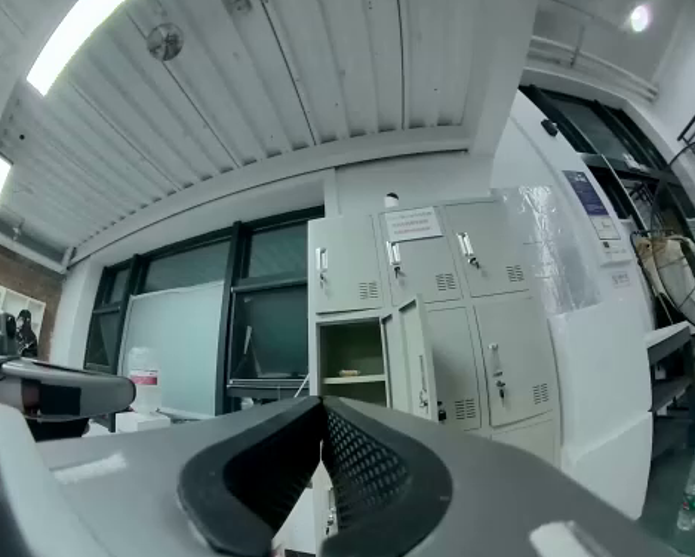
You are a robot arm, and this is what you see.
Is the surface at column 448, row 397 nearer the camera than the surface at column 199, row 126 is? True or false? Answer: True
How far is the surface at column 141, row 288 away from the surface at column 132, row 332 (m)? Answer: 0.58 meters
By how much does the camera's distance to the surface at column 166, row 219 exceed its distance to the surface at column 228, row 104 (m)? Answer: 0.61 meters
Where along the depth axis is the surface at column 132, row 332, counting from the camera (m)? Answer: 1.88 meters
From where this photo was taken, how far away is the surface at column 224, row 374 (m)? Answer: 1.45 meters
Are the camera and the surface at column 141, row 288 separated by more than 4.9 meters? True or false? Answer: False
